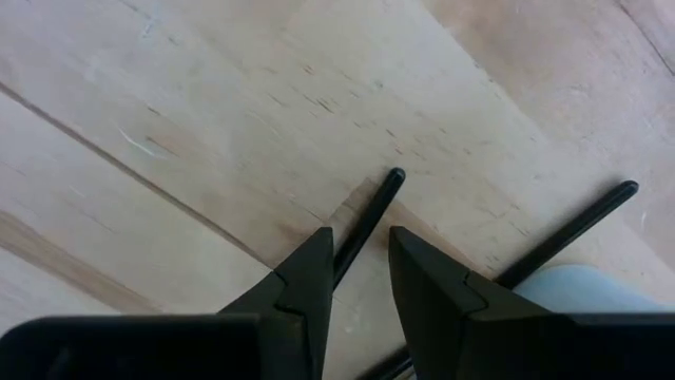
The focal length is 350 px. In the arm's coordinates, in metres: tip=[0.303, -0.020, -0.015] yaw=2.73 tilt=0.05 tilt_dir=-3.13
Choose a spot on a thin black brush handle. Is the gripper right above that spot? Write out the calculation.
Thin black brush handle: pixel (369, 223)
Where the gripper would land: (369, 245)
Offset right in the picture ≈ 0.000 m
Offset up in the picture ≈ 0.009 m
Picture right, in the arm's axes = (cos(yaw), sin(yaw)) = (cos(2.73), sin(2.73)) = (-0.916, 0.400)
Picture up, in the arm's axes = (-sin(yaw), cos(yaw)) = (-0.400, -0.916)
Move = offset right × picture right + offset up × picture up = 0.000 × (-0.916, 0.400) + 0.009 × (-0.400, -0.916) = (-0.004, -0.008) m
Goal = tip + move = (0.303, -0.020) + (-0.004, -0.008) = (0.299, -0.028) m
Length of the move = √((-0.004)² + (-0.008)²) = 0.009 m
Lined up (within 0.02 m)? 0.009 < 0.02, so yes
